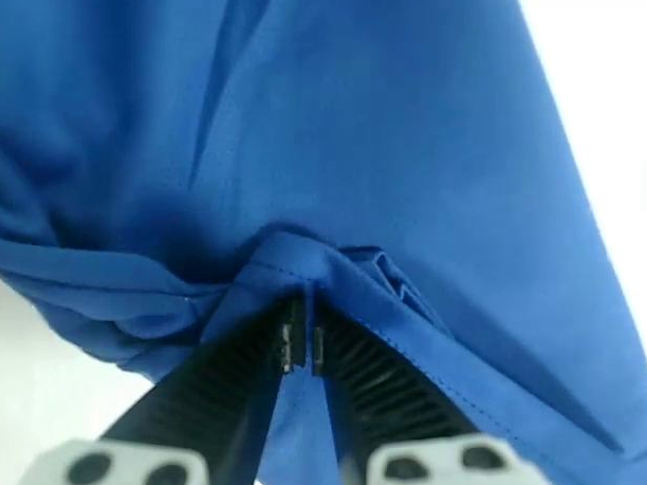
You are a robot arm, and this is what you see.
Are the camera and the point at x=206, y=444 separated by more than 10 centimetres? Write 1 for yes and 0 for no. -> 0
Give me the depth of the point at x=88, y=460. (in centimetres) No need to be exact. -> About 7 centimetres.
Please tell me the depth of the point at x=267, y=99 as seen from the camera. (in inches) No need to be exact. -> About 4 inches.
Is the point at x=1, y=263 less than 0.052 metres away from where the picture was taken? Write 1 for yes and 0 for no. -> 0
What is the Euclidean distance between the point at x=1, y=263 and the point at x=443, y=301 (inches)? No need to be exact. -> About 4 inches.
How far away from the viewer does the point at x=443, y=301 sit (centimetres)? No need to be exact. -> About 13 centimetres.
